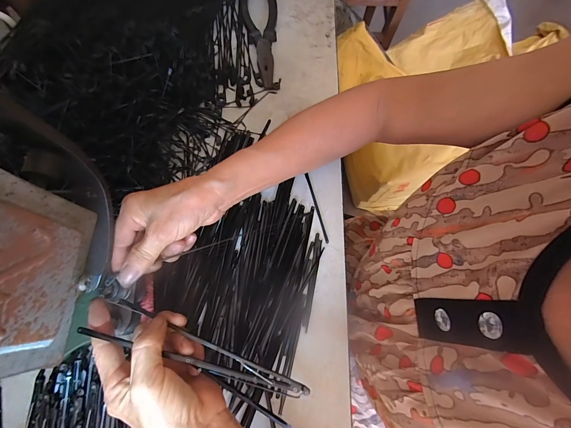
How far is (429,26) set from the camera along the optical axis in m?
0.84

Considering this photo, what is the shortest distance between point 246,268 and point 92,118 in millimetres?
241

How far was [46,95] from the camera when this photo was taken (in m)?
0.33

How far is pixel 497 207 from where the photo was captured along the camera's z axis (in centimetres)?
20.6

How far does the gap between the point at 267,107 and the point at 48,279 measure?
312 mm

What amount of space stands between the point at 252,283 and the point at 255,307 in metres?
0.03

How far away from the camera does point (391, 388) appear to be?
9.96 inches

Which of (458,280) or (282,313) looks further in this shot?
(282,313)

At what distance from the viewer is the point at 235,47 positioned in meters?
0.41

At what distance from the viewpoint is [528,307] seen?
6.78 inches

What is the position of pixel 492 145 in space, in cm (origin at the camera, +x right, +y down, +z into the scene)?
(15.1, -5.1, 22.0)

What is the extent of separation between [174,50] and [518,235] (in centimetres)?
38.4

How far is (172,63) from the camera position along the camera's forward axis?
34.9 centimetres

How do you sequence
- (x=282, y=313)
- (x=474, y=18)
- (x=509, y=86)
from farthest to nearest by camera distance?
(x=474, y=18) > (x=282, y=313) > (x=509, y=86)

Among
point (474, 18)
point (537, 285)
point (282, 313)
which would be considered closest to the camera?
point (537, 285)

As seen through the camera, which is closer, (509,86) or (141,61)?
(509,86)

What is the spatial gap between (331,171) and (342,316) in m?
0.17

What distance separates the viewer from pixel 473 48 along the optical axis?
843 mm

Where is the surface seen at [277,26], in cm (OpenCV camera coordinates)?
(-1.2, -27.8, 42.3)

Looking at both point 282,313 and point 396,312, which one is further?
point 282,313

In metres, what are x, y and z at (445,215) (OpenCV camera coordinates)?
(0.127, 0.001, 0.241)

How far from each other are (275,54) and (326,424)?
446 millimetres

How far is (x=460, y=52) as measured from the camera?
0.86 m
